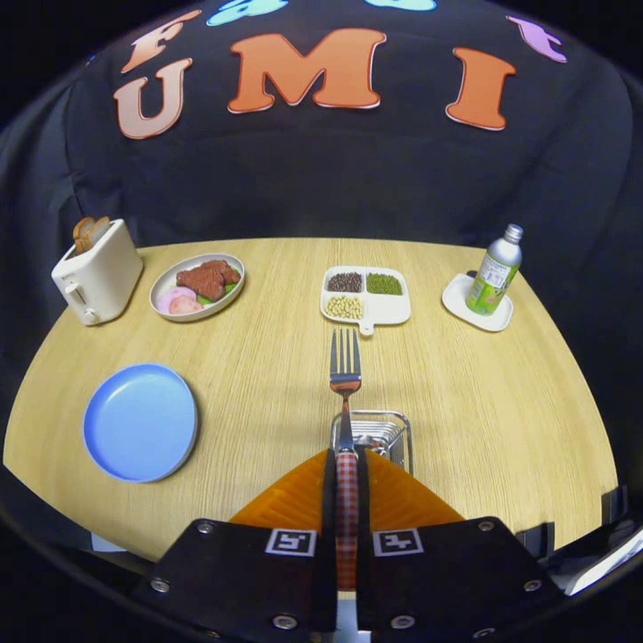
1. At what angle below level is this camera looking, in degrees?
47
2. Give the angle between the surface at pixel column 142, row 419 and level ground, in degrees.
4
